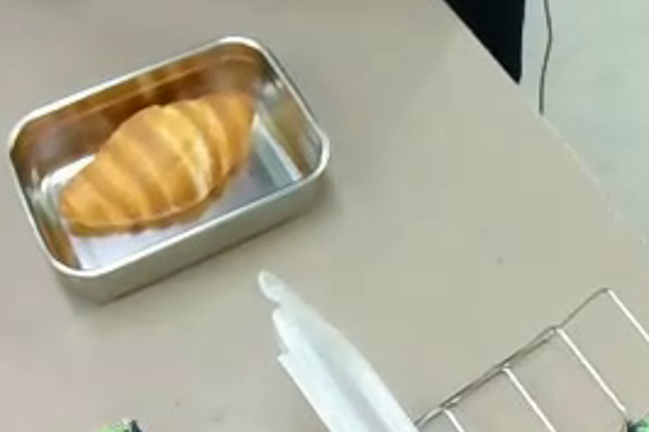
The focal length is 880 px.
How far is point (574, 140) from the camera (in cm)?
170.3
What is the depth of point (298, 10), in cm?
67.3
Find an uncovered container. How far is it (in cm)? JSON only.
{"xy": [59, 137], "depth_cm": 56.3}
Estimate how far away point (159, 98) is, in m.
0.58
